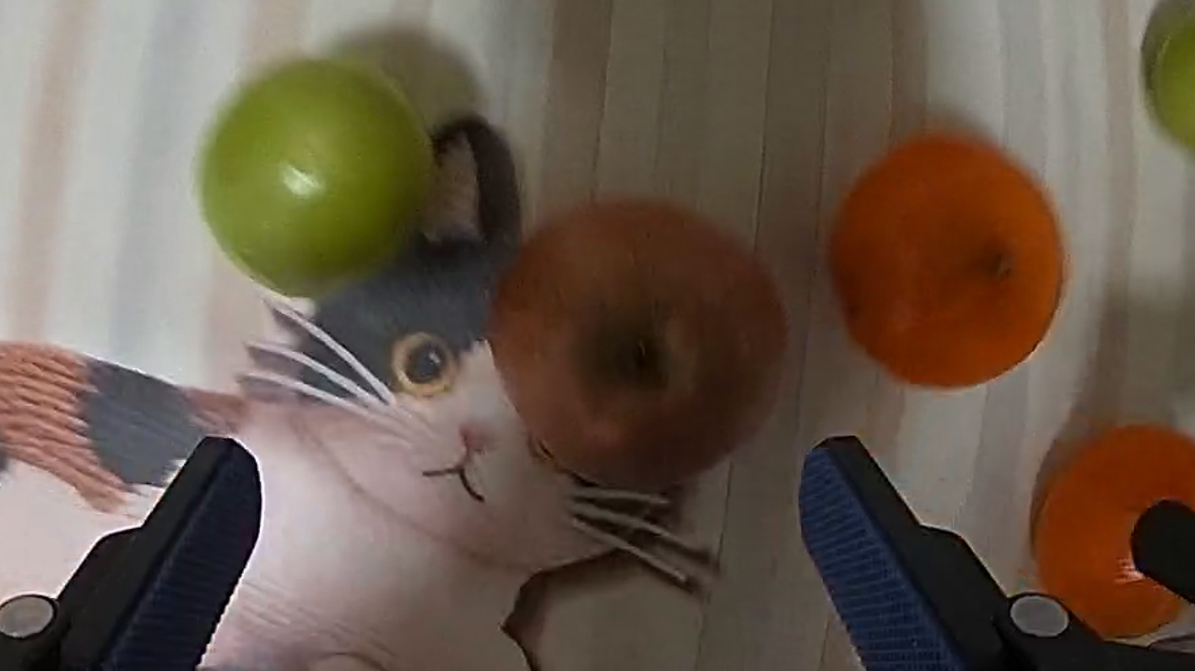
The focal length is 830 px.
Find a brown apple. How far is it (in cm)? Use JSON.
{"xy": [636, 325], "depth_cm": 15.2}
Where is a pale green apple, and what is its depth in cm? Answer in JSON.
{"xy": [313, 177], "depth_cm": 15.8}
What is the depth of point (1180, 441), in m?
0.180
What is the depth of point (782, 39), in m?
0.218
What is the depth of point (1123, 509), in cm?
17.3
